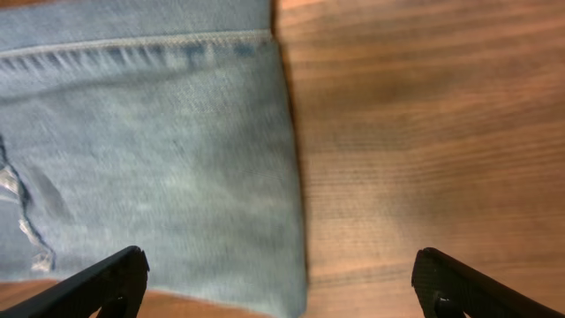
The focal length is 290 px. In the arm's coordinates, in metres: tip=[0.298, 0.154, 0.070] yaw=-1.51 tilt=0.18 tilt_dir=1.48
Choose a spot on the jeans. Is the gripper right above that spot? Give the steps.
Jeans: pixel (147, 155)
Spot straight below the gripper: (304, 165)
Gap right in the picture ~ -0.102 m
Gap up in the picture ~ -0.003 m
Picture right, in the arm's axes = (cos(yaw), sin(yaw)) = (cos(-1.51), sin(-1.51)) = (0.061, -0.998)
Picture up, in the arm's axes = (-sin(yaw), cos(yaw)) = (0.998, 0.061)
Move = gap right * picture right + gap up * picture up = -0.102 * (0.061, -0.998) + (-0.003) * (0.998, 0.061) = (-0.009, 0.102) m
Goal = tip + move = (0.298, 0.154) + (-0.009, 0.102) = (0.289, 0.256) m
Distance to move = sqrt((-0.009)**2 + 0.102**2) = 0.102 m
Lined up (within 0.02 m)? 0.102 >= 0.02, so no
